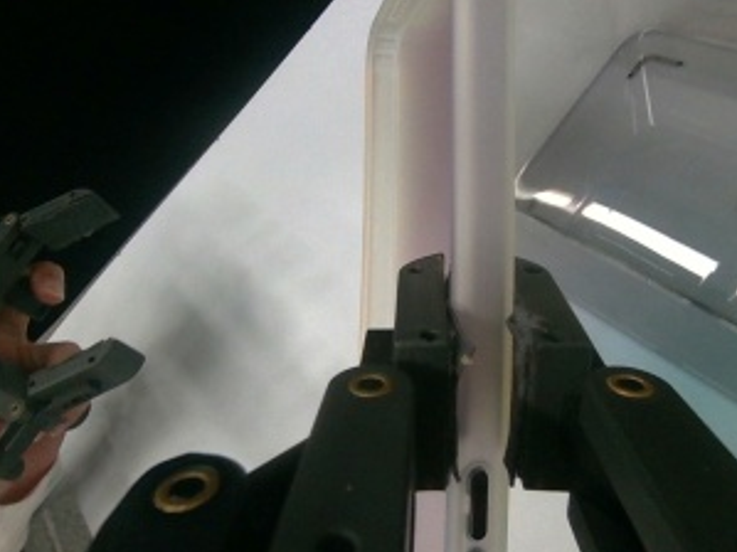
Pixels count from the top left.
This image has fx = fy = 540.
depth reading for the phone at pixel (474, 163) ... 8.1 cm
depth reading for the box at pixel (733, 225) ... 23.5 cm
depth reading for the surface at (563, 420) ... 7.6 cm
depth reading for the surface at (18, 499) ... 33.4 cm
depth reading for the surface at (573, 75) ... 31.2 cm
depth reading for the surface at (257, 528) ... 6.2 cm
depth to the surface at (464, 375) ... 8.3 cm
